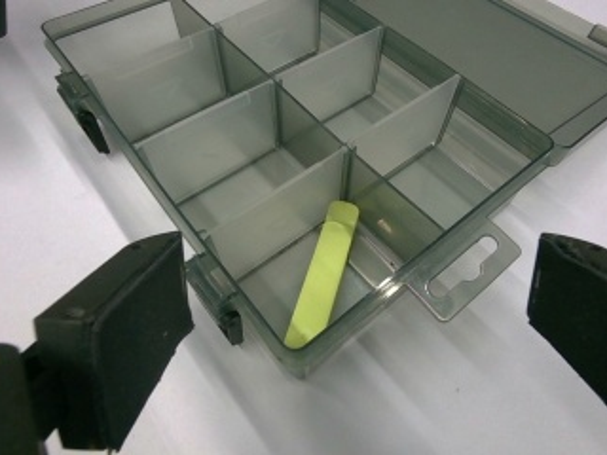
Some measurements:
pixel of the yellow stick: (323, 273)
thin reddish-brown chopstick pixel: Not visible
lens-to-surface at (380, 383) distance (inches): 5.9
